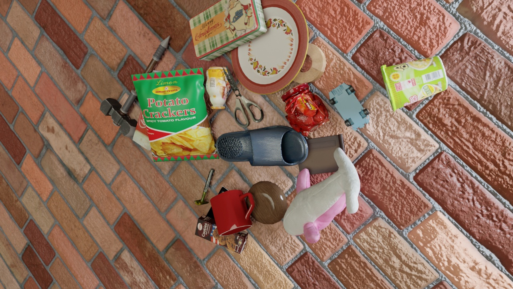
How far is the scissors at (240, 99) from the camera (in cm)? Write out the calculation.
Edge pixels: (223, 68), (263, 117)
Physical size across the line of sight ≈ 16.1 cm
Size in pixels = sqrt((263 - 223)^2 + (117 - 68)^2) = 63 px
Focal length ≈ 370 px
Distance = focal length * physical size / size in pixels = 370 * 16.1 / 63 = 94.6 cm
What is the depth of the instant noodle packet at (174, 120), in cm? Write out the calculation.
Edge pixels: (168, 70), (183, 159)
Physical size across the line of sight ≈ 24.2 cm
Size in pixels = sqrt((183 - 168)^2 + (159 - 70)^2) = 90 px
Distance = focal length * physical size / size in pixels = 370 * 24.2 / 90 = 99.5 cm
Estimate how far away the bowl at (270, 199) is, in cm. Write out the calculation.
Edge pixels: (267, 181), (267, 224)
Physical size across the line of sight ≈ 11.2 cm
Size in pixels = 224 - 181 = 43 px
Distance = focal length * physical size / size in pixels = 370 * 11.2 / 43 = 96.4 cm
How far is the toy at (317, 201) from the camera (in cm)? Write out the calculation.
Edge pixels: (283, 225), (357, 170)
Physical size across the line of sight ≈ 20.8 cm
Size in pixels = sqrt((357 - 283)^2 + (225 - 170)^2) = 92 px
Distance = focal length * physical size / size in pixels = 370 * 20.8 / 92 = 83.7 cm
